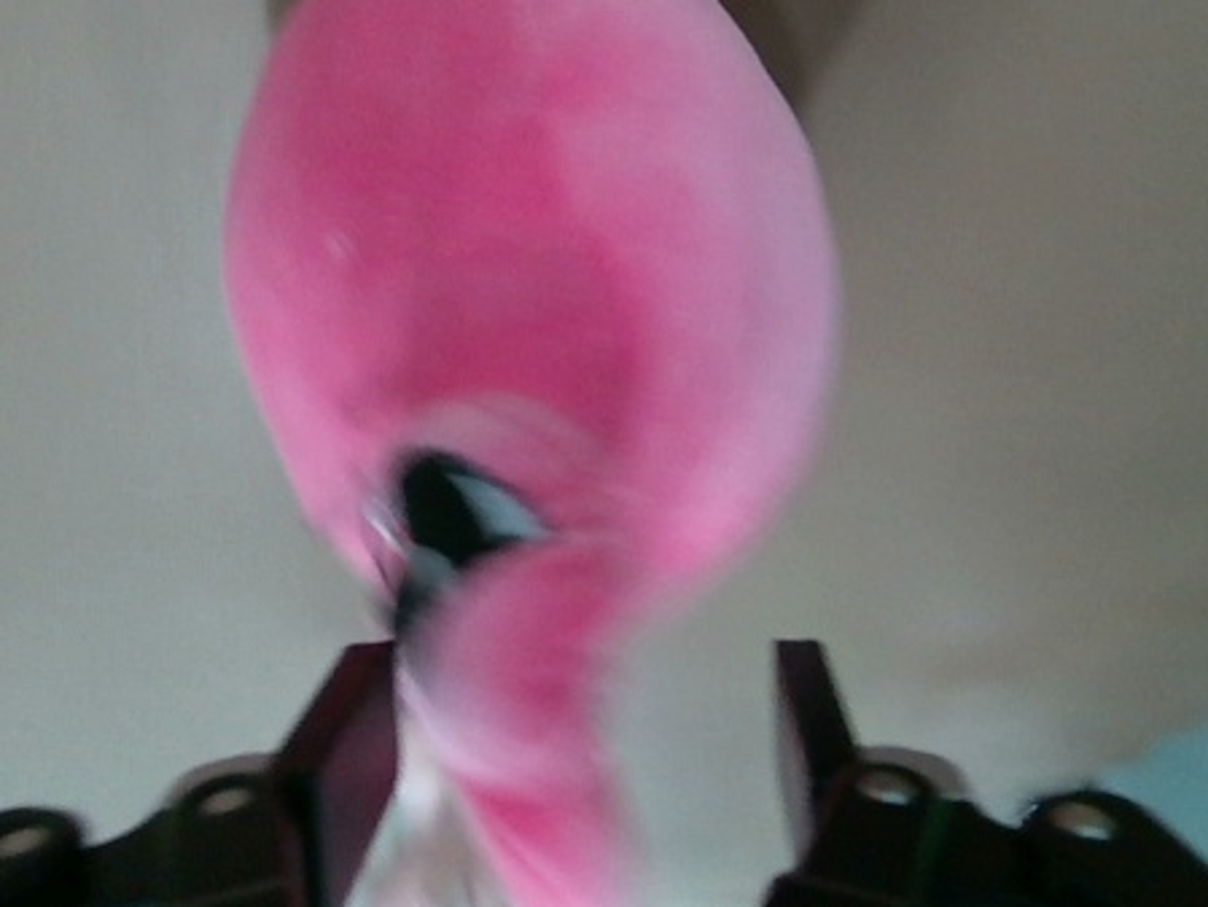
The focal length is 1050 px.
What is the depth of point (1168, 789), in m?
1.027
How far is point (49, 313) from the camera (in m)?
0.334
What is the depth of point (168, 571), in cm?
46.7
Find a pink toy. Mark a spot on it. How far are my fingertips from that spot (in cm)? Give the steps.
Where the fingertips would meet: at (583, 685), depth ~ 16.4 cm
Pink toy: at (528, 240), depth ~ 20.0 cm
Ahead = object depth - fingertip depth = 20.0 - 16.4 = 3.6 cm
Right of the fingertips ~ -1.3 cm
Down from the fingertips ~ -7.2 cm
Straight-line distance = sqrt(ahead**2 + right**2 + down**2) = sqrt(3.6**2 + (-1.3)**2 + (-7.2)**2) = 8.2 cm
